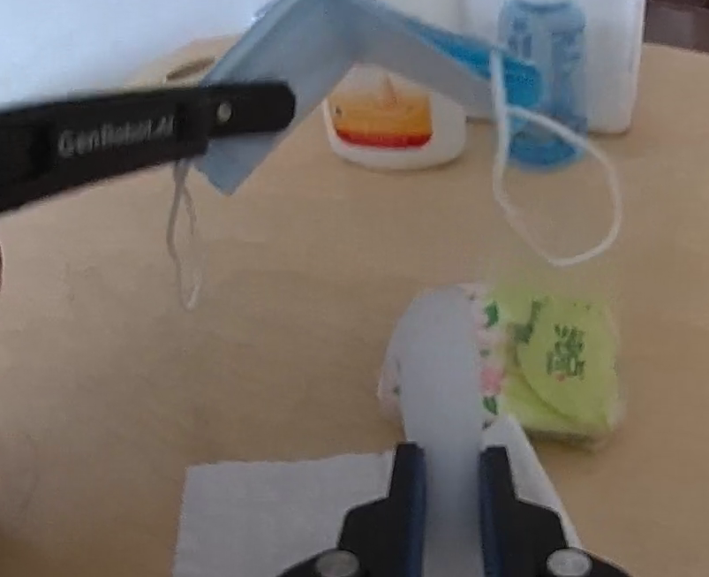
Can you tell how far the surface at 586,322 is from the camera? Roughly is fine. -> Approximately 16 centimetres.
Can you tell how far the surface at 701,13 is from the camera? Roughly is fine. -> Approximately 274 centimetres.
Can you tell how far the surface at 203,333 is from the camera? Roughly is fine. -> Approximately 23 centimetres.
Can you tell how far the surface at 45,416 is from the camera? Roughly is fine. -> Approximately 21 centimetres.
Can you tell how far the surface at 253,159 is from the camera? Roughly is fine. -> Approximately 19 centimetres.
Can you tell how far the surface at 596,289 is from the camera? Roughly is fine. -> Approximately 20 centimetres.
